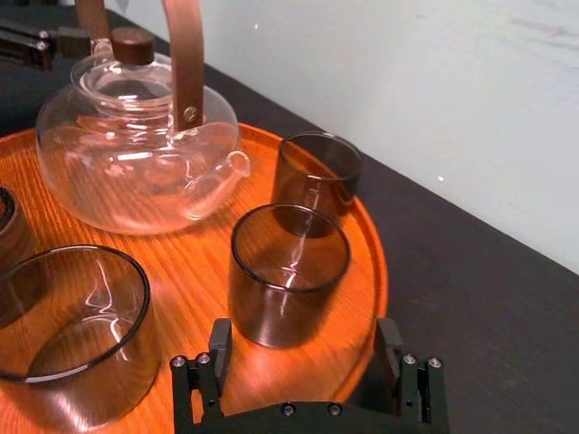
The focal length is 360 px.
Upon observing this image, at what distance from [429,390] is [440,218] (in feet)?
0.749

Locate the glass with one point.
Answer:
(289, 272)

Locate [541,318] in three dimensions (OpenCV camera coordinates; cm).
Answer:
(18.9, 7.3, 26.6)

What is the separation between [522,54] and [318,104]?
0.219 m

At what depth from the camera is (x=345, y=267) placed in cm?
18.7

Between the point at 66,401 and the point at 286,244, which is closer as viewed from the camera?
the point at 66,401

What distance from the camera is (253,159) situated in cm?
35.2

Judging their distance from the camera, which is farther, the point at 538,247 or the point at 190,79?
the point at 538,247

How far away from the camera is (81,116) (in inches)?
8.35

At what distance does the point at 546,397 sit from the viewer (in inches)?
8.64

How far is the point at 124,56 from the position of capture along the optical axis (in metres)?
0.212

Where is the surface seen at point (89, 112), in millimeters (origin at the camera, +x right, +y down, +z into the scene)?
(-121, -66, 211)

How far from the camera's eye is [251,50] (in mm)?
484

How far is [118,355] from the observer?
0.450ft

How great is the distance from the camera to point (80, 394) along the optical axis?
0.135 m

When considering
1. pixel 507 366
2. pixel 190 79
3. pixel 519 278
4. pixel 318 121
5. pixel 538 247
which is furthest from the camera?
pixel 318 121

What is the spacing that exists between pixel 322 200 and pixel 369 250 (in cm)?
5.9

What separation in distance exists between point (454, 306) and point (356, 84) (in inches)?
10.13
